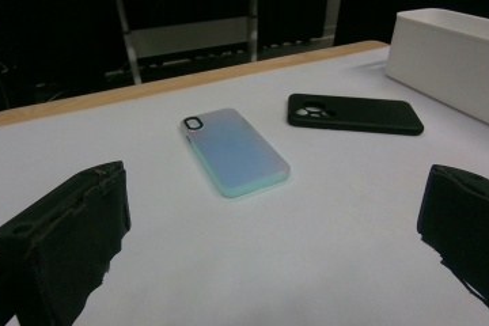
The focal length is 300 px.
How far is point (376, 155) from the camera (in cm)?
32.1
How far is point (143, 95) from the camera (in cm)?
46.8
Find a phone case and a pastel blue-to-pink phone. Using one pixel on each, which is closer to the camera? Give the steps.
Phone case: pixel (317, 112), depth ≈ 37.1 cm
Pastel blue-to-pink phone: pixel (246, 166), depth ≈ 29.1 cm
Comparison: 29.1 < 37.1
Answer: pastel blue-to-pink phone
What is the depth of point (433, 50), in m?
0.402
